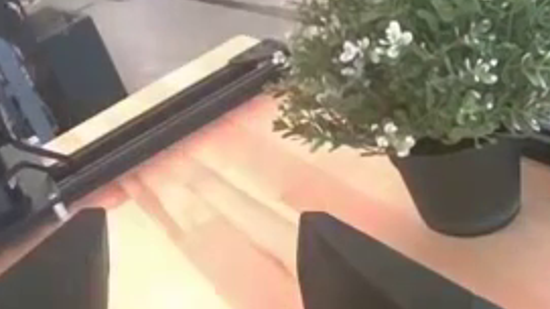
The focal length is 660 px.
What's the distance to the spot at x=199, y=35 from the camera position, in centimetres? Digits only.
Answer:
333.7
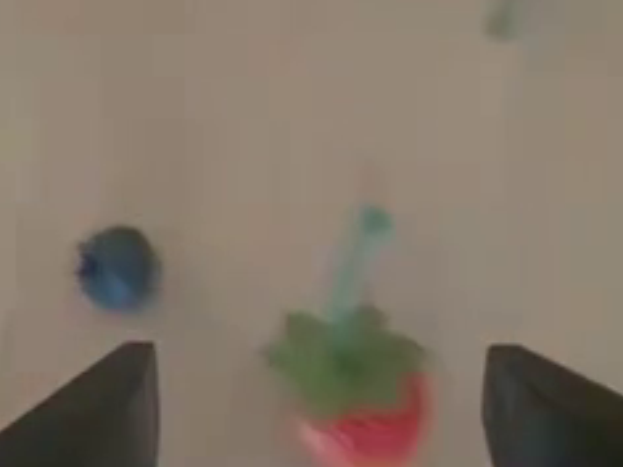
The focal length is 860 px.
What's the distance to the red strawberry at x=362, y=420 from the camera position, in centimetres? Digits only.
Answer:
14.6
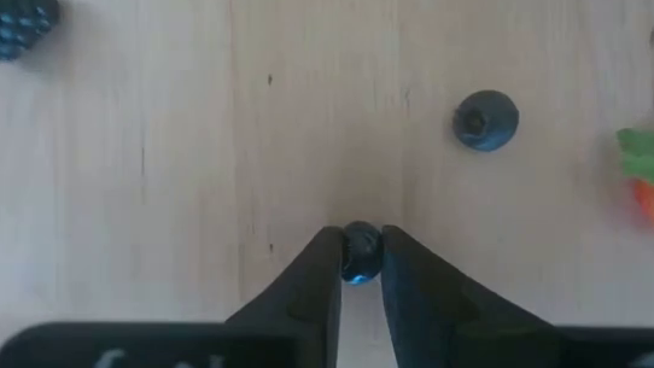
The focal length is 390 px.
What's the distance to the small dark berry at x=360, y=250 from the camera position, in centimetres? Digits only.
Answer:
10.5
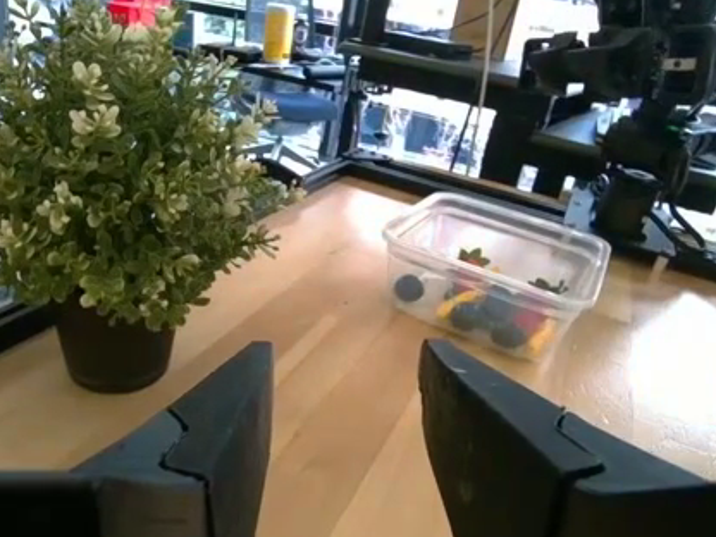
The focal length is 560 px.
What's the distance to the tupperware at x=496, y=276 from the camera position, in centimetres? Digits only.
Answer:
43.2
